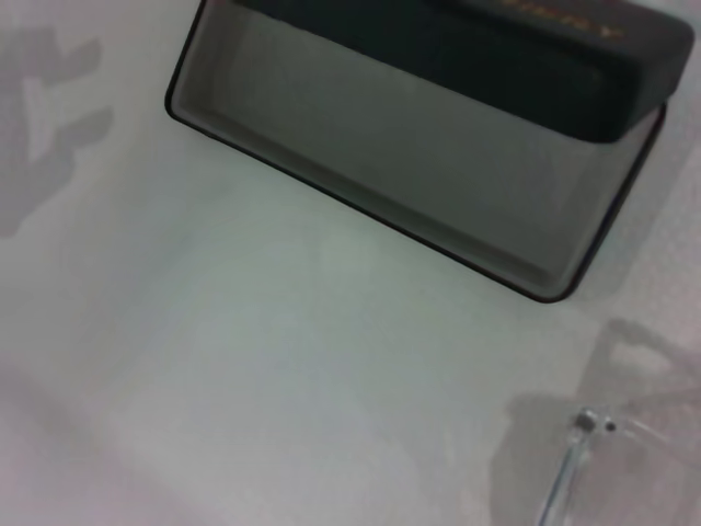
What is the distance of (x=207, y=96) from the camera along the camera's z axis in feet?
0.798

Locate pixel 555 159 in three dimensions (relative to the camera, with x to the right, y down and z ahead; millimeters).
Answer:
(58, -31, 196)

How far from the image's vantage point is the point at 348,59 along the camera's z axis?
0.225 metres

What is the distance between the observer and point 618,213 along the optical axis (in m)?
0.190

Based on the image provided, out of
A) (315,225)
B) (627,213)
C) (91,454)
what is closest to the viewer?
(627,213)

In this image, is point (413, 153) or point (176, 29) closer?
point (413, 153)

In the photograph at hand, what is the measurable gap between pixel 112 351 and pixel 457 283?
148 millimetres

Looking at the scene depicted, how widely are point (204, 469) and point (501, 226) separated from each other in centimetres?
14.3

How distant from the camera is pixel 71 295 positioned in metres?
0.282

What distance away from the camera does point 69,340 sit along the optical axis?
0.925 feet

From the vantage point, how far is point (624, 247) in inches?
7.46

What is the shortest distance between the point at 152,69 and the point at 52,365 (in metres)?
0.132

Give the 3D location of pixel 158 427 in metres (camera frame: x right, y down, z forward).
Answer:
(-0.078, 0.063, 0.260)

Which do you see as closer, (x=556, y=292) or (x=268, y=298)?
(x=556, y=292)

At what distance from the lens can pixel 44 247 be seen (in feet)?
0.950

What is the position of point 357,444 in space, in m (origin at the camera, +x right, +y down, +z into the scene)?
(0.000, 0.060, 0.224)

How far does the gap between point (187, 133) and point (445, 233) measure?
0.113 m

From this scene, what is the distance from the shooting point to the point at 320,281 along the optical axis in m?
0.231

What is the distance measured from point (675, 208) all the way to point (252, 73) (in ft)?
0.482

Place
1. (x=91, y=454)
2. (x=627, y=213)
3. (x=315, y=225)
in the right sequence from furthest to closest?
1. (x=91, y=454)
2. (x=315, y=225)
3. (x=627, y=213)

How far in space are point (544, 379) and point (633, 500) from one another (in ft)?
0.130

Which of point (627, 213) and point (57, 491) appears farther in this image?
point (57, 491)

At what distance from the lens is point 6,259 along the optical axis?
0.300m
